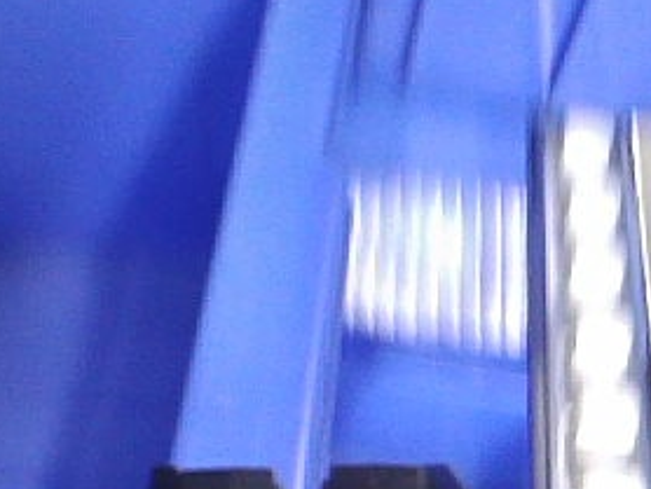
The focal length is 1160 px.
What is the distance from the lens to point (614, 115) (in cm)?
54.2

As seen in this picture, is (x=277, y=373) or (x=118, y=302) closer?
(x=277, y=373)

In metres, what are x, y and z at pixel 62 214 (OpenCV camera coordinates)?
(-0.092, -0.011, 0.403)

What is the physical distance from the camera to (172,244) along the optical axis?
0.42 meters

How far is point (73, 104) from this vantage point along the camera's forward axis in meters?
0.36

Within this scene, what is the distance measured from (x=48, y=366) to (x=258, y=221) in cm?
18.8

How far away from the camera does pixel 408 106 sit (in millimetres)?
543

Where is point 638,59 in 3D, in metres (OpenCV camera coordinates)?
(0.135, -0.081, 0.509)

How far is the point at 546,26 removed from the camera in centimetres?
50.1

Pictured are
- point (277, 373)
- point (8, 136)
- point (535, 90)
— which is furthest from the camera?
point (535, 90)

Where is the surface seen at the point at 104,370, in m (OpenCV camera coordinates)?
(-0.075, 0.043, 0.390)

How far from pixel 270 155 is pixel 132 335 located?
0.18m

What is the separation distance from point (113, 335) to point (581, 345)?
0.18 meters

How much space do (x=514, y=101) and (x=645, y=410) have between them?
0.17 metres

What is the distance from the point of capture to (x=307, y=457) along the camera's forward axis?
0.694 ft

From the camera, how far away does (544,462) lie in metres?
0.43

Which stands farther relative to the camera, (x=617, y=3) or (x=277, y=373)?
(x=617, y=3)

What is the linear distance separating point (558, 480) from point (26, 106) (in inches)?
8.93

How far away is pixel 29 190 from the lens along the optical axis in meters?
0.39

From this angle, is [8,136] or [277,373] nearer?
[277,373]

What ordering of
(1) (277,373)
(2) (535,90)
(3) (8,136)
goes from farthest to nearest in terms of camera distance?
(2) (535,90) → (3) (8,136) → (1) (277,373)

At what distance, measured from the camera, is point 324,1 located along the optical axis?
276 mm
